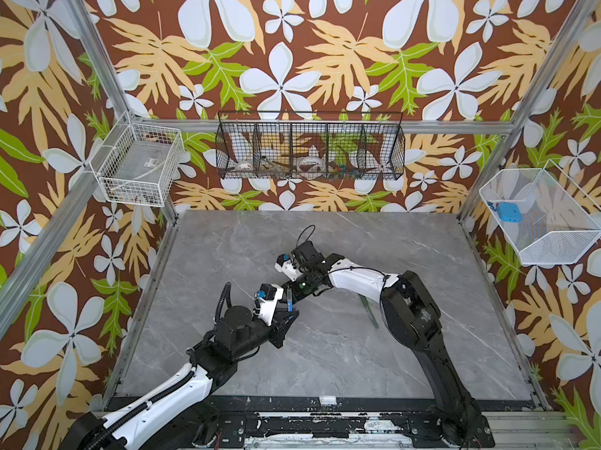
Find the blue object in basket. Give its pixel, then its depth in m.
(508, 211), 0.875 m
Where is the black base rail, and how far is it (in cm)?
(243, 422), 76.4 cm
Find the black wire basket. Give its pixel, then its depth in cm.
(333, 146), 99.5 cm
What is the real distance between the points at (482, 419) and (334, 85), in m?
0.973
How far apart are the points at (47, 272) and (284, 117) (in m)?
0.735
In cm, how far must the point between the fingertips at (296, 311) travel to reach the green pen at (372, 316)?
28.7
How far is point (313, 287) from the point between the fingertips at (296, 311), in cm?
10.3
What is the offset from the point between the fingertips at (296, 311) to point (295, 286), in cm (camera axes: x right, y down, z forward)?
-0.4, -5.3, 10.5
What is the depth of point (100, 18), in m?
0.750
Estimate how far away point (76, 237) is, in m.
0.735
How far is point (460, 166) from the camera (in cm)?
109.1
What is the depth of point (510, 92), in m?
0.886
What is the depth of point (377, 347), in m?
0.890
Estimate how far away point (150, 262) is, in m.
1.127
